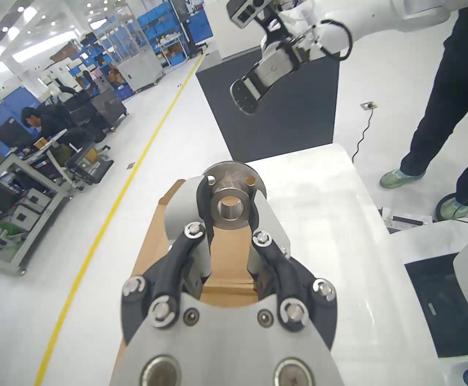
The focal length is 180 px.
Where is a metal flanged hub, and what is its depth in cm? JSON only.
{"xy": [233, 181], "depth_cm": 12.1}
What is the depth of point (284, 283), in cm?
6.9
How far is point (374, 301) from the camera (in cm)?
31.9
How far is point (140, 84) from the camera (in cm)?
520.0
